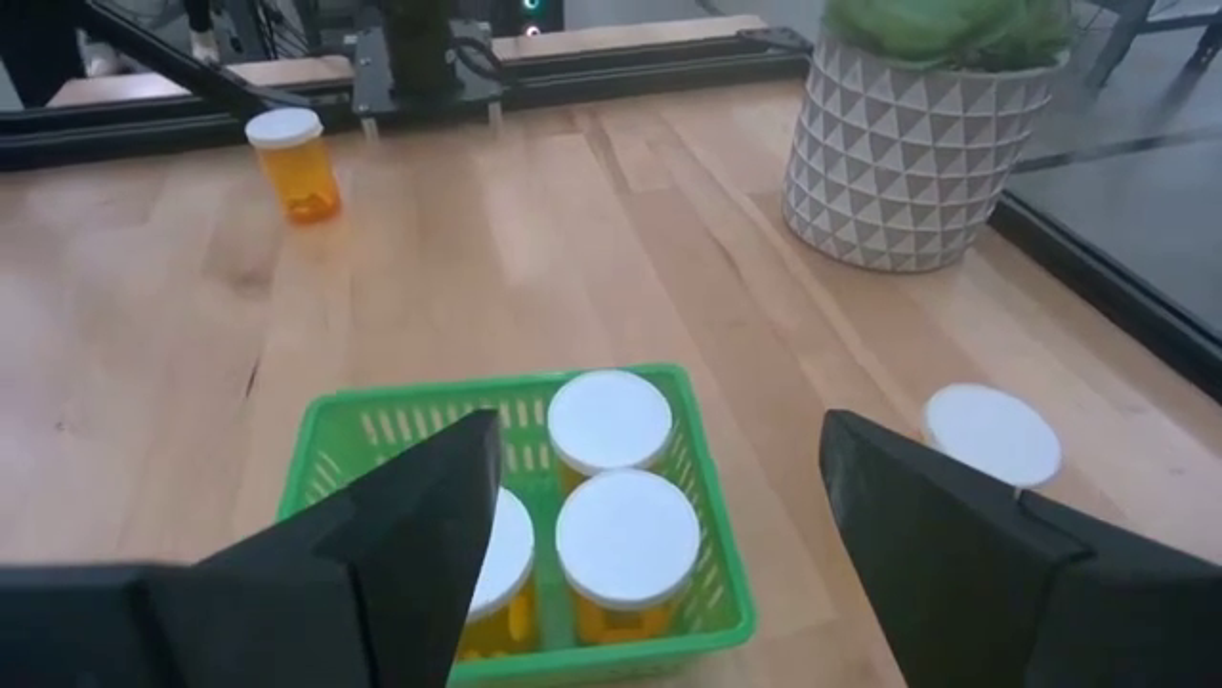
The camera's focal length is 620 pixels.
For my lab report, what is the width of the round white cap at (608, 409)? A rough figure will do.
2in
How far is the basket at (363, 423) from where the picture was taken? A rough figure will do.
10in
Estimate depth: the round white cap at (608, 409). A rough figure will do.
9in
